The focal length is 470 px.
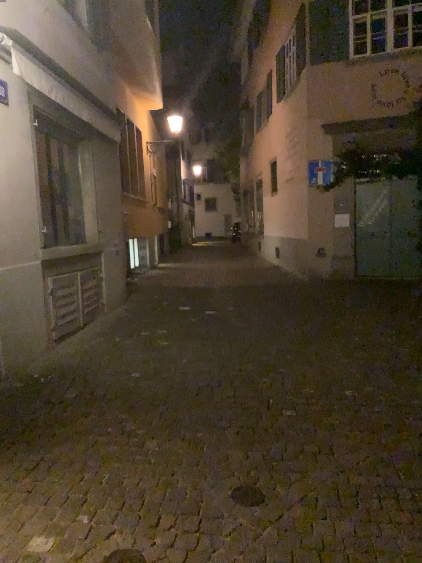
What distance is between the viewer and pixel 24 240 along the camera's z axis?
4625mm

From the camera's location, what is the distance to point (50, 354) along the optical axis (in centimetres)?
496

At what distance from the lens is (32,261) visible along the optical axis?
15.4 ft

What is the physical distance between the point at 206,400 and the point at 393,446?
143cm

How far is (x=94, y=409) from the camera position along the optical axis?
11.8 ft

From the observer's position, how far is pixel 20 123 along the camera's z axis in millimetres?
4633

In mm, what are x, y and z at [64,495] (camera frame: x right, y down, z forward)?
(-772, 1157, 2482)

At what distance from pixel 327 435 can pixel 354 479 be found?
535mm

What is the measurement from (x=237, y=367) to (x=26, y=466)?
230 cm

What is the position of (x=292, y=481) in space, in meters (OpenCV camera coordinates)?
(0.47, 1.17, 2.67)

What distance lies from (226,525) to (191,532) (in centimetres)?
18

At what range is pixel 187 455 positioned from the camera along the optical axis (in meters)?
2.92

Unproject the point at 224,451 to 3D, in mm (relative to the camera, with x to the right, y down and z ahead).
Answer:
(90, 1113, 2986)

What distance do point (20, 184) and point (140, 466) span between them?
3.07 m

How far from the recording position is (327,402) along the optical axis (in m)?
3.77

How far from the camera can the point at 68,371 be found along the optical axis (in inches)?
174

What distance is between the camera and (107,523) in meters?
2.27
